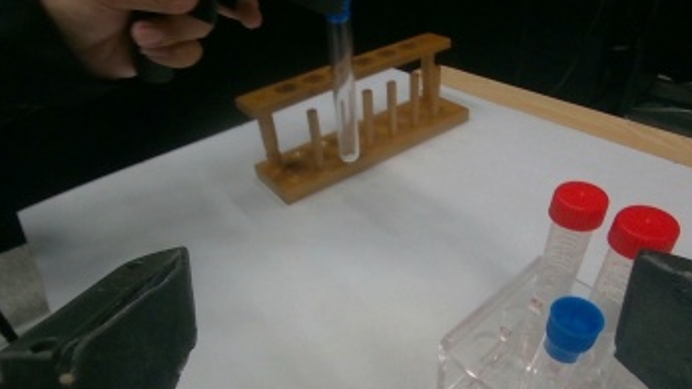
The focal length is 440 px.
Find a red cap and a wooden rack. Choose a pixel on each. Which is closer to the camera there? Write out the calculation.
Red cap: pixel (579, 198), depth ≈ 17.1 cm
Wooden rack: pixel (300, 170), depth ≈ 42.0 cm
Comparison: 17.1 < 42.0
Closer: red cap
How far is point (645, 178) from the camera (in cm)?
38.6
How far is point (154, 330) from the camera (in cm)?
7.4
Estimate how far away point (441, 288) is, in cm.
31.0
